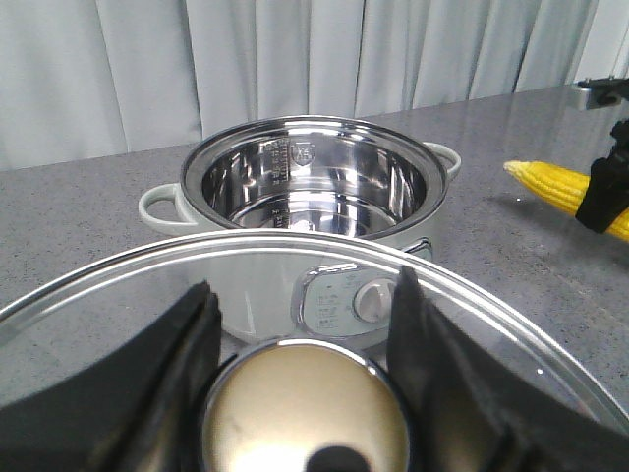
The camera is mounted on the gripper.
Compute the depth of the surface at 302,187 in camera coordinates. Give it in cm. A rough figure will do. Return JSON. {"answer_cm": 54}
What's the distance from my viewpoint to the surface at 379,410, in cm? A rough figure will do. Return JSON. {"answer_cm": 10}
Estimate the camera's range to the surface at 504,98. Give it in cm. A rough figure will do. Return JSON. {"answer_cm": 100}
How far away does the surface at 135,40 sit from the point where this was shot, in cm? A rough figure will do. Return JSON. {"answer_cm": 67}
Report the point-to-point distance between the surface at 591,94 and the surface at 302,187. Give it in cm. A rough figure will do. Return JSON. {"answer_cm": 30}
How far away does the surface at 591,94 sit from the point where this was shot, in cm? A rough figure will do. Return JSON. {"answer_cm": 47}
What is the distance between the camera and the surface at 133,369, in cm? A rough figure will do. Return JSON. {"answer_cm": 8}
